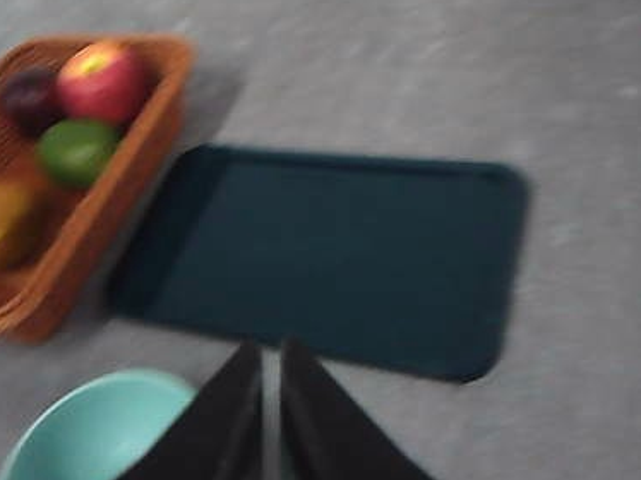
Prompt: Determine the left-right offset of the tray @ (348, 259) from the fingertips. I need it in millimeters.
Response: 52 mm right

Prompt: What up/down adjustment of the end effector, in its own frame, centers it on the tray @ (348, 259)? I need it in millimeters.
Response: 157 mm down

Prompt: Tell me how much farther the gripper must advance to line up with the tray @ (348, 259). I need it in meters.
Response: about 0.343 m

